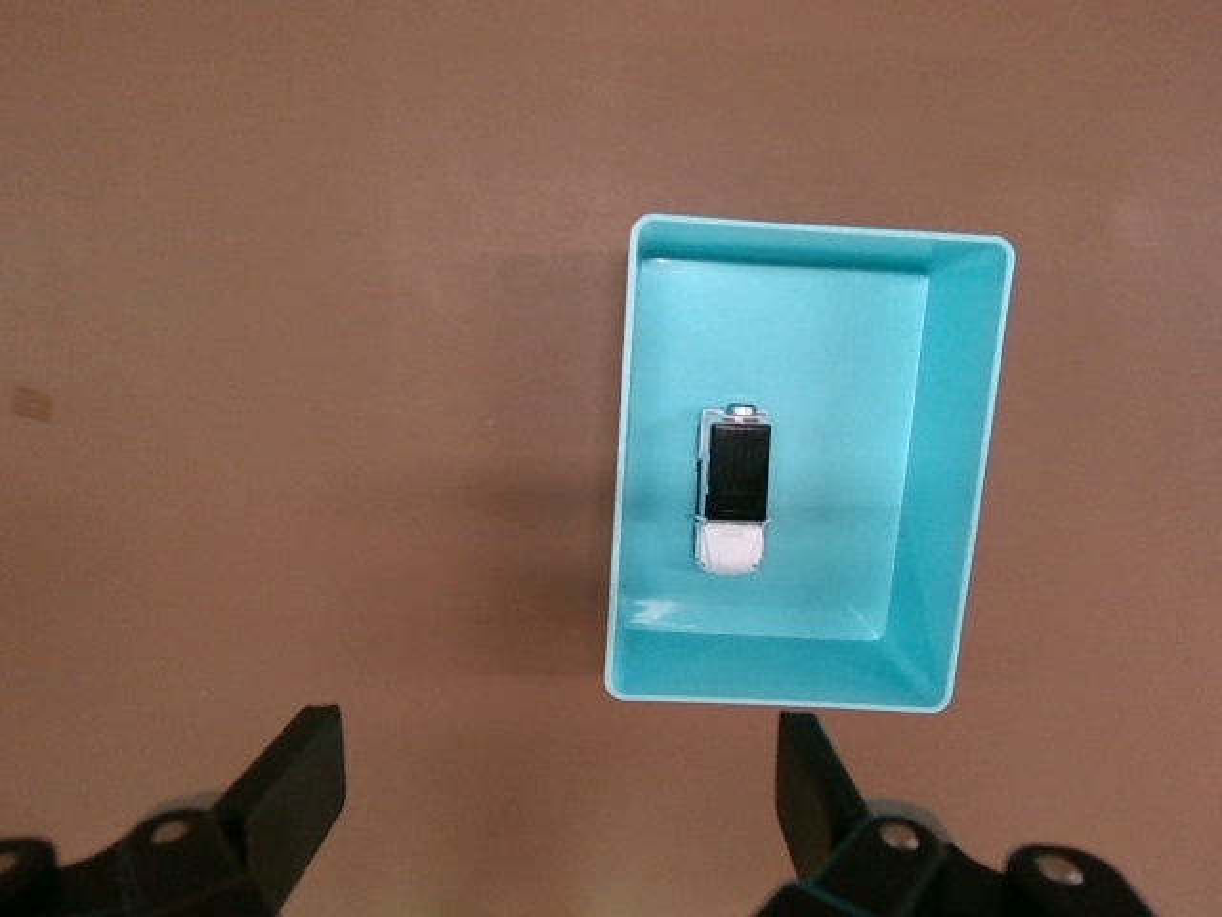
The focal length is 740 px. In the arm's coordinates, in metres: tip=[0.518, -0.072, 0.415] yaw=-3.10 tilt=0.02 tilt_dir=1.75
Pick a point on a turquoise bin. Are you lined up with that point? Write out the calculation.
Turquoise bin: pixel (965, 459)
Spot straight below the gripper: (595, 464)
Offset right in the picture ≈ 0.250 m
Offset up in the picture ≈ 0.013 m
Picture right, in the arm's axes = (cos(yaw), sin(yaw)) = (cos(-3.10), sin(-3.10)) = (-0.999, -0.042)
Picture up, in the arm's axes = (-sin(yaw), cos(yaw)) = (0.042, -0.999)
Move = offset right * picture right + offset up * picture up = 0.250 * (-0.999, -0.042) + 0.013 * (0.042, -0.999) = (-0.249, -0.023) m
Target = tip + move = (0.518, -0.072) + (-0.249, -0.023) = (0.269, -0.095) m
Distance to move = sqrt((-0.249)^2 + (-0.023)^2) = 0.250 m
Lined up (within 0.02 m)? 0.250 >= 0.02, so no
